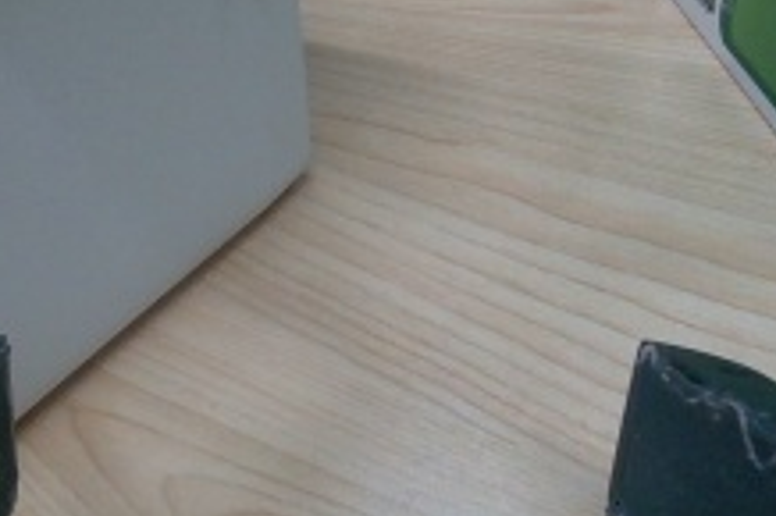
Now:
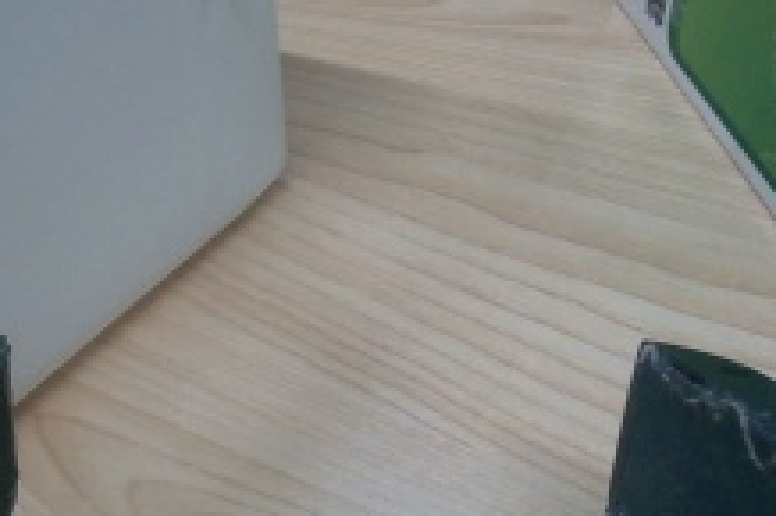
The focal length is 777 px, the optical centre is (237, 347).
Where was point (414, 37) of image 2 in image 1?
[453, 27]
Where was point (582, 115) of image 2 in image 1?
[628, 105]
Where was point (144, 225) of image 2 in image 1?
[180, 217]
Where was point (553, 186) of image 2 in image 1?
[598, 178]
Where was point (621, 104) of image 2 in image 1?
[669, 94]
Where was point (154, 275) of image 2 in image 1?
[190, 268]
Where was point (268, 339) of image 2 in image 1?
[305, 333]
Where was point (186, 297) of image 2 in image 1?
[222, 290]
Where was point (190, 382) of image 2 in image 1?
[226, 376]
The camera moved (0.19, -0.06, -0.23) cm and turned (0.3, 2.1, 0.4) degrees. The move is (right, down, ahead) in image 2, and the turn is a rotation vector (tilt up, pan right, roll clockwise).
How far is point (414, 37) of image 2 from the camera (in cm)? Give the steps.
Same point in image 1: (453, 27)
Lens distortion: small
Corrected for the turn = (453, 27) rotated by (-0.3, -2.1, -0.4) degrees = (420, 33)
Parallax in x = 420 - 414 = 6 px, too small to triangulate
Estimated depth ≈ 27.4 cm
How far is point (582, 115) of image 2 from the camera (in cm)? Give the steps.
Same point in image 1: (628, 105)
Lens distortion: small
Corrected for the turn = (628, 105) rotated by (-0.3, -2.1, -0.4) degrees = (591, 111)
Parallax in x = 591 - 582 = 9 px, too small to triangulate
Estimated depth ≈ 22.3 cm
